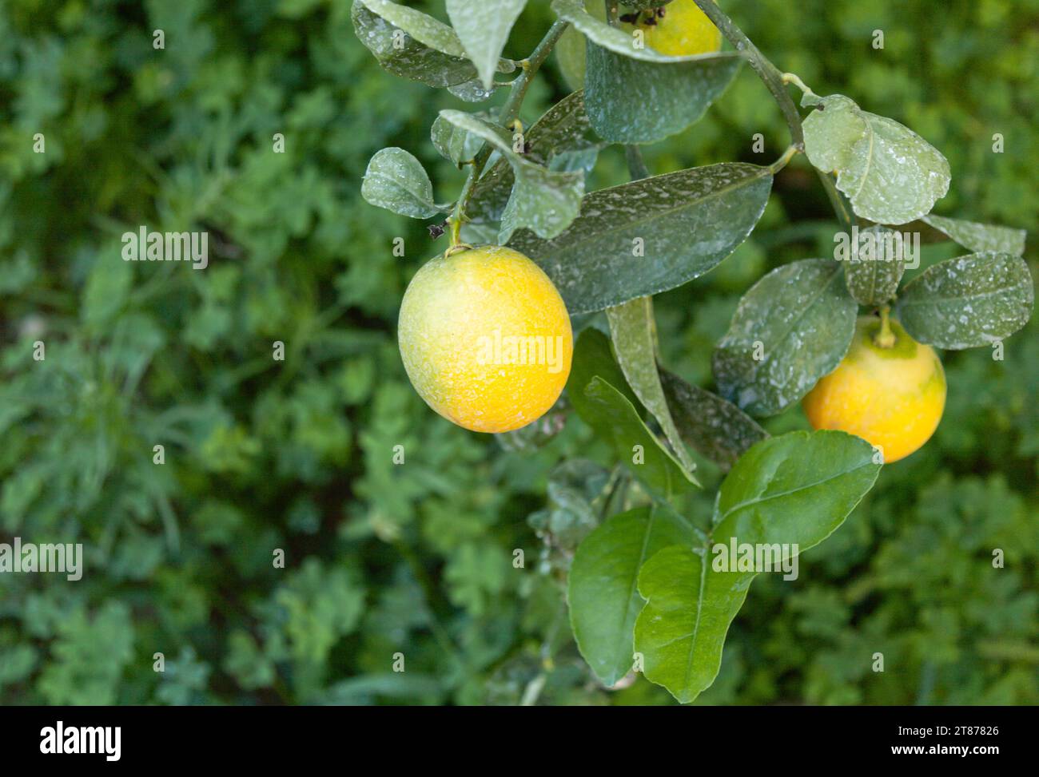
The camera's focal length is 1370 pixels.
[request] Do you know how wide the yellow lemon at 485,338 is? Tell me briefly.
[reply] Looks like 6.4 cm.
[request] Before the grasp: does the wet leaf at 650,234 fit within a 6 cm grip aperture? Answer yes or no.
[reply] Yes.
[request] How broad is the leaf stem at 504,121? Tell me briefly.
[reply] I'd estimate 0.4 cm.
